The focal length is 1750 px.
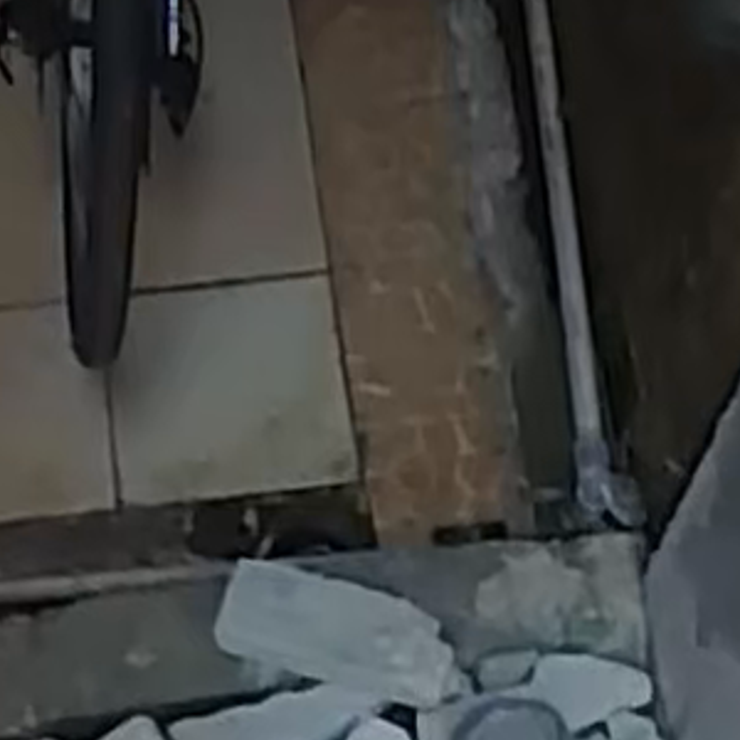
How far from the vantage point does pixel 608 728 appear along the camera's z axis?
59.92 inches

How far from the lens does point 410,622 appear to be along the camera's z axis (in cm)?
150.0

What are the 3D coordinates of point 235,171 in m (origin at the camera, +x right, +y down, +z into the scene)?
(-0.160, -0.236, 2.058)

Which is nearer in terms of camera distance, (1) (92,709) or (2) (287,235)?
(1) (92,709)

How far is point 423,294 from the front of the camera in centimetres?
192.5

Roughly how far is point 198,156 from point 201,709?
77.1 centimetres

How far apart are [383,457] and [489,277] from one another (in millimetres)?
262

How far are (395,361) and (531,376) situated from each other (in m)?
0.15

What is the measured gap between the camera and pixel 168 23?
1.74 meters

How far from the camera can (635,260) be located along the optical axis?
157.2 cm

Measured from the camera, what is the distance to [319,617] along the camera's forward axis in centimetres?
151.6

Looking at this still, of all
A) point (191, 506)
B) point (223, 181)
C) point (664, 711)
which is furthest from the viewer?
point (223, 181)

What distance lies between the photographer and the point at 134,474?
6.253 feet

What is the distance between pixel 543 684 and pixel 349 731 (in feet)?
0.57

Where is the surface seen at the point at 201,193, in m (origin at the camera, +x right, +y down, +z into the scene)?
(-0.200, -0.208, 2.048)

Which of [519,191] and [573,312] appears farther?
[519,191]

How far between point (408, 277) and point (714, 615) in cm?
69.5

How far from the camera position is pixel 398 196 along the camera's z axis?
78.25 inches

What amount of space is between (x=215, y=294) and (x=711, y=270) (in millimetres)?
680

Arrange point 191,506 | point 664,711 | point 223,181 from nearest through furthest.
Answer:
1. point 664,711
2. point 191,506
3. point 223,181

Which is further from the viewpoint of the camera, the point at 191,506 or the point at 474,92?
the point at 474,92

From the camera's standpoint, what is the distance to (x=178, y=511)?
6.012 feet

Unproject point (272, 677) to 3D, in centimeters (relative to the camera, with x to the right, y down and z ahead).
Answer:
(-8.5, 26.4, 152.3)
